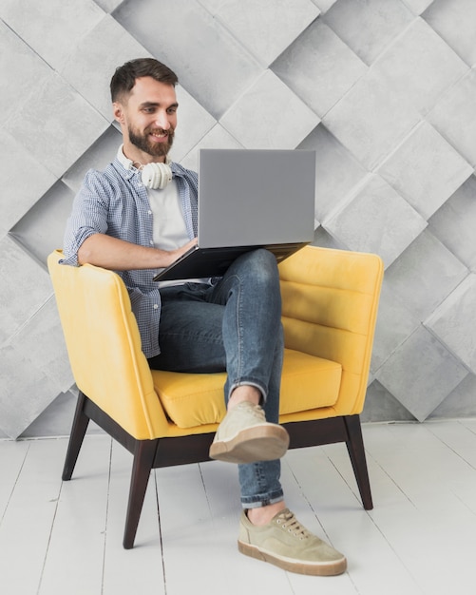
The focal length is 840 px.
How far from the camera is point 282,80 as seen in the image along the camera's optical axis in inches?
95.7

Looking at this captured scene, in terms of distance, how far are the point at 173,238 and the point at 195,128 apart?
510 mm

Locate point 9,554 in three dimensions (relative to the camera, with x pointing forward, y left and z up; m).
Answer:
(1.64, 0.45, -0.50)

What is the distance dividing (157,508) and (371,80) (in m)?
1.35

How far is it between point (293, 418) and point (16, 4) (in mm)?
1339

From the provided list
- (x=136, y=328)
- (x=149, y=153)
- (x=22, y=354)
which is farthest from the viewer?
(x=22, y=354)

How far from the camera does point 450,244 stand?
258 centimetres

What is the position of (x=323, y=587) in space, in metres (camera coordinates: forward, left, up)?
(1.49, -0.15, -0.52)

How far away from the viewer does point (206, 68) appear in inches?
93.0

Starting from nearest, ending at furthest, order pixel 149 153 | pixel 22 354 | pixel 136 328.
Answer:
pixel 136 328 < pixel 149 153 < pixel 22 354

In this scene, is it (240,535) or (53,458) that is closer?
(240,535)

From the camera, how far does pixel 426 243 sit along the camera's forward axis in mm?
2549

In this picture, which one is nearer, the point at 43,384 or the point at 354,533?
the point at 354,533

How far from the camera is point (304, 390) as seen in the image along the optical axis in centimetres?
176

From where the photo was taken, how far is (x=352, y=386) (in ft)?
5.98

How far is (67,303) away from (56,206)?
0.59m

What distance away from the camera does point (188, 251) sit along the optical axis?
5.28ft

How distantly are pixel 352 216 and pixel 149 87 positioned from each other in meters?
0.78

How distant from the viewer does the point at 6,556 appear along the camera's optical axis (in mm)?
1629

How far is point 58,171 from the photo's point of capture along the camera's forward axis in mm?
2293

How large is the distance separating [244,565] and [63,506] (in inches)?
20.4

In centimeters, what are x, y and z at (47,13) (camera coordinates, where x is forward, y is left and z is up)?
(225, 51, 76)
